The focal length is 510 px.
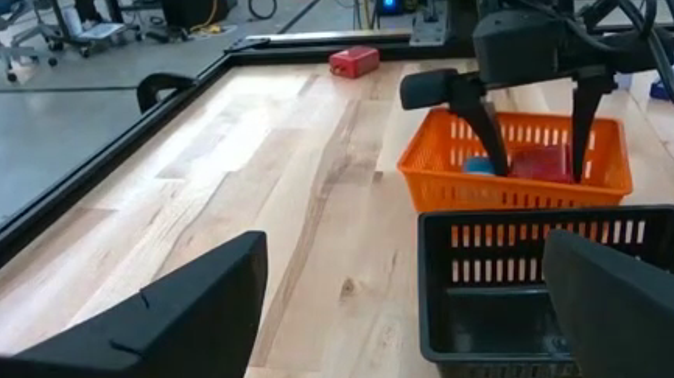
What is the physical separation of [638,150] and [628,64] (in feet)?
0.532

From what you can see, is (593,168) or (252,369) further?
(593,168)

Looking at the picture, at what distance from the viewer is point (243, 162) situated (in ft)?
1.691

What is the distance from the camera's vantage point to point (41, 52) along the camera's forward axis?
3.874 meters

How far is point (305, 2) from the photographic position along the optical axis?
375.5 cm

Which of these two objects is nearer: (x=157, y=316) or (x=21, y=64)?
(x=157, y=316)

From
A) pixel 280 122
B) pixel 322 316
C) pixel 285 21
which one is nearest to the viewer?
pixel 322 316

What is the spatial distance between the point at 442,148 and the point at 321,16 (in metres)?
3.107

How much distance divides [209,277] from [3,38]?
4963 mm

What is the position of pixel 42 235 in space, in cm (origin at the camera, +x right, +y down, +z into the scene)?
(-25.0, 3.9, 44.2)

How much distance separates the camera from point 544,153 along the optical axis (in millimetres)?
386

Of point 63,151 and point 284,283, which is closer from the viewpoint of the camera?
point 284,283

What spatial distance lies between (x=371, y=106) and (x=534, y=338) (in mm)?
371

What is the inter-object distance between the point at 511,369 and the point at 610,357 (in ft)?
0.526

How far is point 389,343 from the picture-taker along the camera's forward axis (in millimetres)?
298

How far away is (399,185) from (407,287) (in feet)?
0.417

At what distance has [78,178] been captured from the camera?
499mm

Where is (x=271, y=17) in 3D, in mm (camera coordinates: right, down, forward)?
(-476, -1257, 3657)

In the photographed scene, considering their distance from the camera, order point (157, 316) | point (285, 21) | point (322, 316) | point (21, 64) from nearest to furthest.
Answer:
point (157, 316) < point (322, 316) < point (285, 21) < point (21, 64)

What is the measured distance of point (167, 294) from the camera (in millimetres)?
76

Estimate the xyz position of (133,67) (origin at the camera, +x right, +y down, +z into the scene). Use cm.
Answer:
(-143.0, -85.7, 356.4)

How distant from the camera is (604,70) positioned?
1.052 feet

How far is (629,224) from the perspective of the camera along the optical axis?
29.3 centimetres
